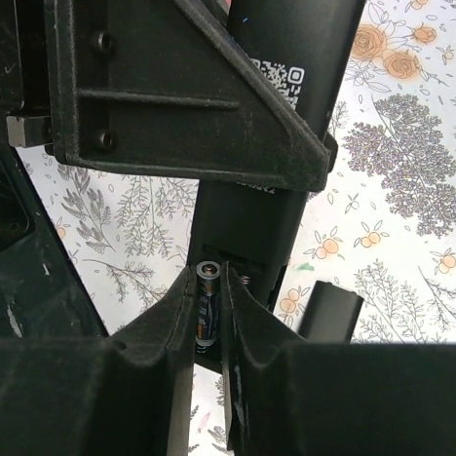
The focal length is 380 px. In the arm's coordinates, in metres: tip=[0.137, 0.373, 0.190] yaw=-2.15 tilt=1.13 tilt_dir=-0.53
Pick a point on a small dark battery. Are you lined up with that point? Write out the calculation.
Small dark battery: at (209, 270)
Spot straight below the gripper: (209, 275)
Offset right in the picture ≈ 0.000 m
Offset up in the picture ≈ 0.001 m
Picture right, in the arm's axes = (cos(yaw), sin(yaw)) = (cos(-2.15), sin(-2.15)) = (-0.547, -0.837)
Picture up, in the arm's axes = (-sin(yaw), cos(yaw)) = (0.837, -0.547)
Move = offset right * picture right + offset up * picture up = 0.000 * (-0.547, -0.837) + 0.001 * (0.837, -0.547) = (0.001, -0.001) m
Target = tip + move = (0.137, 0.373) + (0.001, -0.001) = (0.138, 0.372) m
Distance to move = sqrt(0.001^2 + (-0.001)^2) = 0.001 m
Lined up (within 0.02 m)? 0.001 < 0.02, so yes
